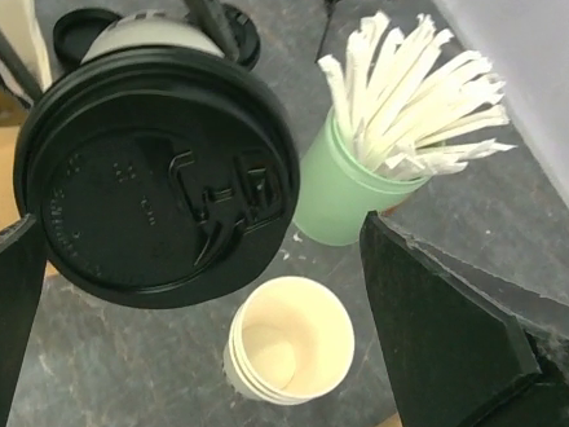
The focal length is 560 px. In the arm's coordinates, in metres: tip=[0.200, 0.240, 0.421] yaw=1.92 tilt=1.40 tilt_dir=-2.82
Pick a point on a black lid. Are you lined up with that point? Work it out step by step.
Black lid: at (155, 164)
Spot straight below the gripper: (188, 261)
Offset right in the image ≈ -0.013 m
Offset up in the image ≈ 0.020 m
Image right, in the arm's axes = (cos(yaw), sin(yaw)) = (cos(1.92), sin(1.92)) = (-0.342, 0.940)
Image up, in the arm's axes = (-sin(yaw), cos(yaw)) = (-0.940, -0.342)
Move = offset right * image right + offset up * image up = -0.013 * (-0.342, 0.940) + 0.020 * (-0.940, -0.342) = (-0.014, -0.019) m
New position = tip + move = (0.200, 0.240) + (-0.014, -0.019) = (0.186, 0.221) m
Distance to move = sqrt((-0.014)^2 + (-0.019)^2) = 0.024 m
Lined up (within 0.02 m)? 0.024 >= 0.02, so no
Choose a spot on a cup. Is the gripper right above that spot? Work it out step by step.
Cup: at (289, 352)
Spot straight below the gripper: (188, 261)
Offset right in the image ≈ 0.139 m
Offset up in the image ≈ 0.041 m (as if seen from straight overhead; perspective puts the point's pixel below the landing spot)
Image right, in the arm's axes = (cos(yaw), sin(yaw)) = (cos(1.92), sin(1.92)) = (-0.342, 0.940)
Image up, in the arm's axes = (-sin(yaw), cos(yaw)) = (-0.940, -0.342)
Move = offset right * image right + offset up * image up = 0.139 * (-0.342, 0.940) + 0.041 * (-0.940, -0.342) = (-0.086, 0.117) m
New position = tip + move = (0.200, 0.240) + (-0.086, 0.117) = (0.114, 0.357) m
Distance to move = sqrt((-0.086)^2 + 0.117^2) = 0.145 m
Lined up (within 0.02 m)? 0.145 >= 0.02, so no
